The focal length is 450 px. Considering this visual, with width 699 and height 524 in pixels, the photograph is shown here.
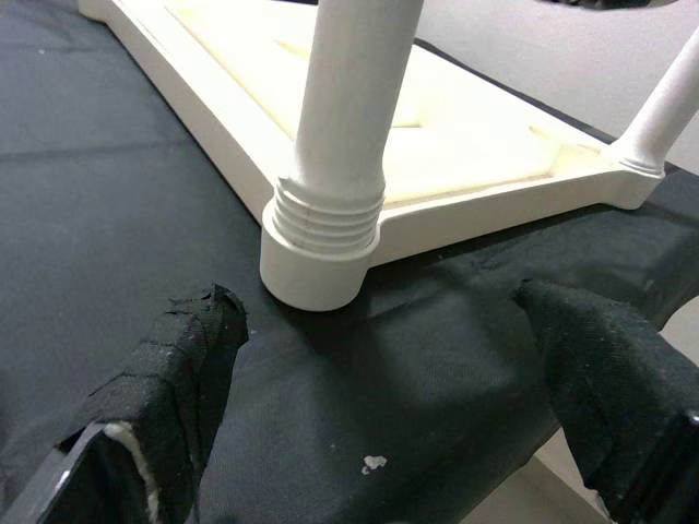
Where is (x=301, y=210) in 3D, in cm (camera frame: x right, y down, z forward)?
(-2.0, -2.1, 18.1)

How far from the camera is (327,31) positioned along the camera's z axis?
150 mm

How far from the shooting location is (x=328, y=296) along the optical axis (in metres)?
0.204

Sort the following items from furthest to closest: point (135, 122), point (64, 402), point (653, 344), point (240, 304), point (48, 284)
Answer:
point (135, 122), point (48, 284), point (64, 402), point (240, 304), point (653, 344)

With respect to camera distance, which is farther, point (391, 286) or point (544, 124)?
point (544, 124)

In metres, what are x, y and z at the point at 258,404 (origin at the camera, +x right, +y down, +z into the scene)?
(-0.035, 0.054, 0.167)

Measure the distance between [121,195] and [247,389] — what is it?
0.478ft

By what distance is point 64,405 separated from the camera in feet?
0.496

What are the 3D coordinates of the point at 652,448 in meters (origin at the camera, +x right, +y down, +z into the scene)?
(0.043, 0.027, 0.063)

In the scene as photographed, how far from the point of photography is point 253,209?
0.248 metres

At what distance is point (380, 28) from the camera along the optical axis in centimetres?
14.7

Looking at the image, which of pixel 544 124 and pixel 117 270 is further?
pixel 544 124

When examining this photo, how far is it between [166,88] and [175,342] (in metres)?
0.320

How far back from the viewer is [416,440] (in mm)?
171

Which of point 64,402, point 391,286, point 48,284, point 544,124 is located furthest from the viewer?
point 544,124

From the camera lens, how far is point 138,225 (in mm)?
231

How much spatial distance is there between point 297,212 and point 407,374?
85 millimetres

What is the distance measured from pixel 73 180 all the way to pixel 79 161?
0.90 inches

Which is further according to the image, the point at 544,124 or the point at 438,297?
the point at 544,124

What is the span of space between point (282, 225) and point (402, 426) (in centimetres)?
9.6

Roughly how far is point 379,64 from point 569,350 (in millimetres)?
116

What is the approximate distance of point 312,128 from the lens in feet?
0.553

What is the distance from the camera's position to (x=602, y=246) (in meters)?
0.333
